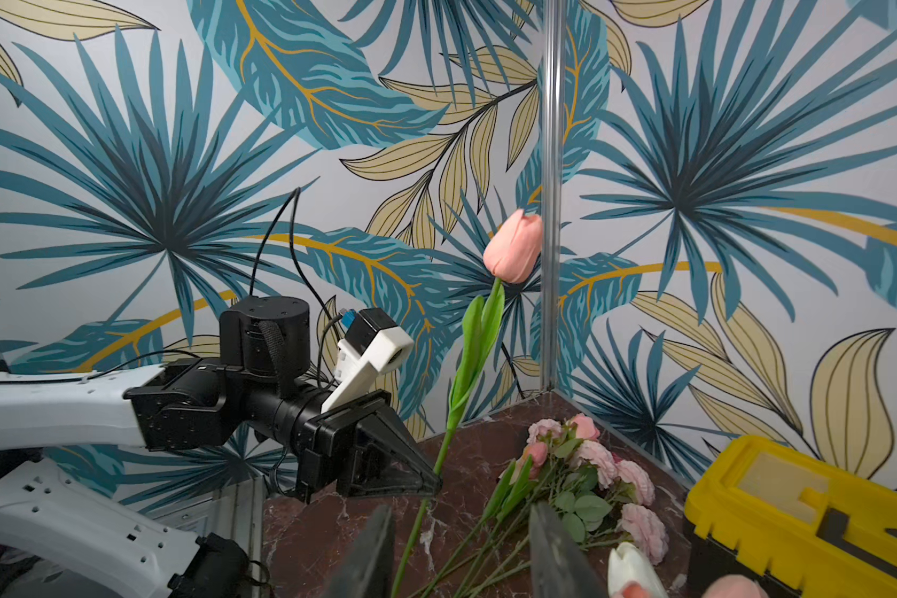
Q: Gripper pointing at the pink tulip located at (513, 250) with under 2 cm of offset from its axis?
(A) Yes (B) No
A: B
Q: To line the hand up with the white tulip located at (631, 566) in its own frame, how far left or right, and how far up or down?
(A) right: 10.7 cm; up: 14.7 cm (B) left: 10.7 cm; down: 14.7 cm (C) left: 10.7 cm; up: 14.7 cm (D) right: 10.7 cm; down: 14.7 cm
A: D
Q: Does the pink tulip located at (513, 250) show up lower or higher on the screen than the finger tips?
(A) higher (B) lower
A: A
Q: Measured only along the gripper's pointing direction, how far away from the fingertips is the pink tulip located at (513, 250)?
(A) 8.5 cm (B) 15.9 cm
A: B
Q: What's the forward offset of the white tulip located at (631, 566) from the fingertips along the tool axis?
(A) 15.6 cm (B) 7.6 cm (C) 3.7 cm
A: B
